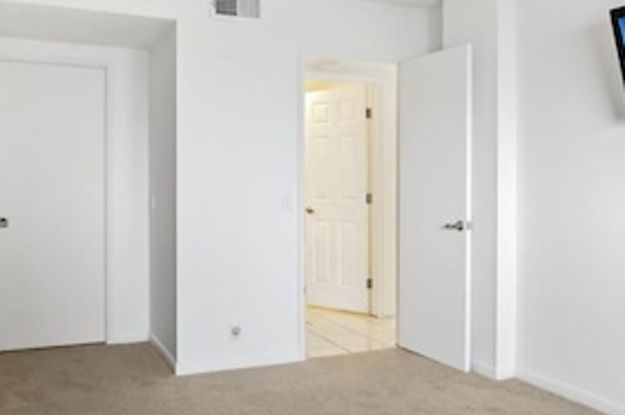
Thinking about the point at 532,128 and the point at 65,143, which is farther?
the point at 65,143

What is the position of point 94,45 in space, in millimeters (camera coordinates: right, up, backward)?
(-1573, 1193, -5138)

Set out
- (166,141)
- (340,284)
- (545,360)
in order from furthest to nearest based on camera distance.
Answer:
1. (340,284)
2. (166,141)
3. (545,360)

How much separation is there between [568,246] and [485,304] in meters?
0.70

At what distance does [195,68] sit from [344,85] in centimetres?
223

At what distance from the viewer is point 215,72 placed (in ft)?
14.2

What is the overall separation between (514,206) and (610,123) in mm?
868

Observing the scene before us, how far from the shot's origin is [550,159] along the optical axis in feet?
12.4

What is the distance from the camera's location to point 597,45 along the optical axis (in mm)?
3438

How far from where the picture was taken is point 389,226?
602 centimetres

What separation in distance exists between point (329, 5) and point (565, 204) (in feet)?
6.87

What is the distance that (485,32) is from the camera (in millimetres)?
4101

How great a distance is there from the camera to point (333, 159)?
6406mm

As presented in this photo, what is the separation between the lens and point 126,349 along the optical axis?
5.12 m

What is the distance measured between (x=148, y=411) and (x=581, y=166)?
8.71 ft

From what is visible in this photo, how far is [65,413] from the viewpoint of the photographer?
372cm

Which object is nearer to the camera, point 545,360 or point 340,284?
point 545,360

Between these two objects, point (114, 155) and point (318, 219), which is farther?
point (318, 219)

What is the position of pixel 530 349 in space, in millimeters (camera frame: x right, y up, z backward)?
(1318, -850, -4000)

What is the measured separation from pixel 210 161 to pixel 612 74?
2434 mm

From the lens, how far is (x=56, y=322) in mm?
5212

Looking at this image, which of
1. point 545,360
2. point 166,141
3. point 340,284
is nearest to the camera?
point 545,360

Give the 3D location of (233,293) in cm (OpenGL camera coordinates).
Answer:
(-49, -55, -446)
